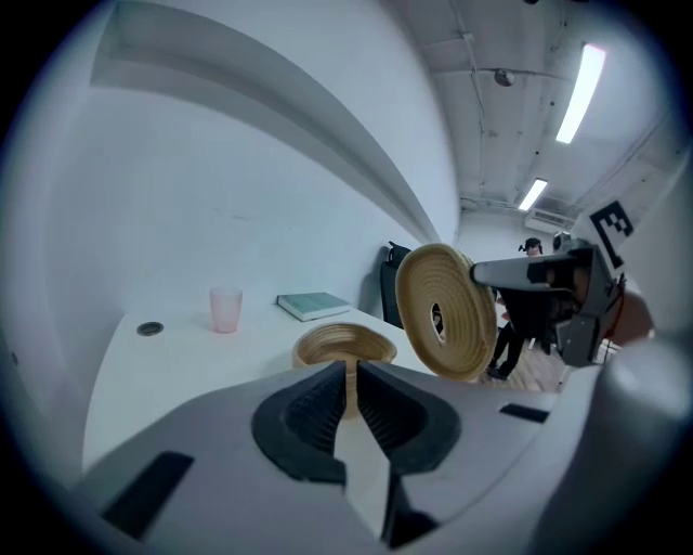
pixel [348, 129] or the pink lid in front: not in this picture
